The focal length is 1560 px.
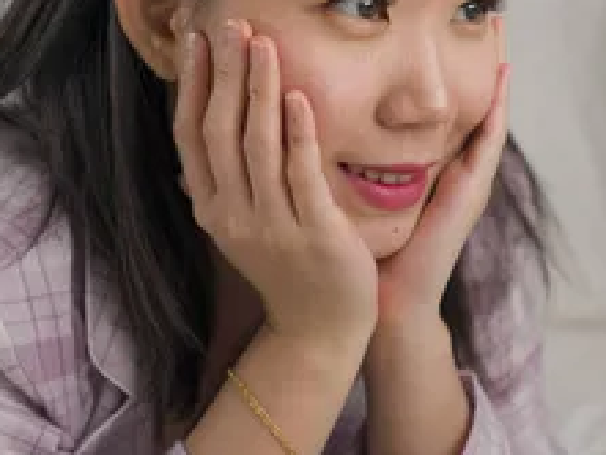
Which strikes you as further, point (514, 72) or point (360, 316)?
point (514, 72)

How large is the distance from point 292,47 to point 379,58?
0.05m

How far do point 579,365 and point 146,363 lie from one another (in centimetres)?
63

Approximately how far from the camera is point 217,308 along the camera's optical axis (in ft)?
3.58

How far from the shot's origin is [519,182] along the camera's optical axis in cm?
126

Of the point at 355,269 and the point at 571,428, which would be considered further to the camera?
the point at 571,428

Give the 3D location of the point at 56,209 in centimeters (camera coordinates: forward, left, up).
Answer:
(99, 16, 1)

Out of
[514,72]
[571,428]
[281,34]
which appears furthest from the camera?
[514,72]

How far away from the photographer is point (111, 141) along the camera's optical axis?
3.31 feet

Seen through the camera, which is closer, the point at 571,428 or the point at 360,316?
the point at 360,316

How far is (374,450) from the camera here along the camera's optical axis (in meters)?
1.05

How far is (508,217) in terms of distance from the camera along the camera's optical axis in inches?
47.4

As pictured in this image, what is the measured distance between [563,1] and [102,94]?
913mm

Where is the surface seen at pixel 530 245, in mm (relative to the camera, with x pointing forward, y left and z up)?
(1219, -177, -14)

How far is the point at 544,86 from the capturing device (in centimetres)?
171

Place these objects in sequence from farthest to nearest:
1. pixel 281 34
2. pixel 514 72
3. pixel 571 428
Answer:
pixel 514 72
pixel 571 428
pixel 281 34

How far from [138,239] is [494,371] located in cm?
31

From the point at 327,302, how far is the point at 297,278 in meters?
0.02

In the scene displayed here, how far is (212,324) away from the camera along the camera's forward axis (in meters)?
1.09

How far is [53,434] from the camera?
95 centimetres

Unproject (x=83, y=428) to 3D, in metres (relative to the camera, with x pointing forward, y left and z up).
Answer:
(1.00, 0.14, -0.13)

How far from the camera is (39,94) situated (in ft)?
3.36

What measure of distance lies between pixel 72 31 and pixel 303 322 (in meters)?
0.26
